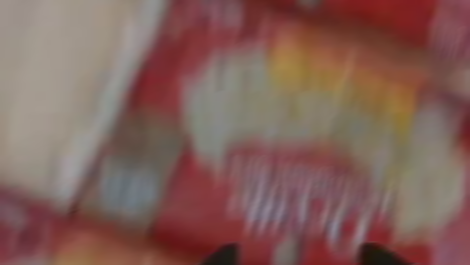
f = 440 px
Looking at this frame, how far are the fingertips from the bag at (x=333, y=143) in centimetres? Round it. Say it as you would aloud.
Seven centimetres

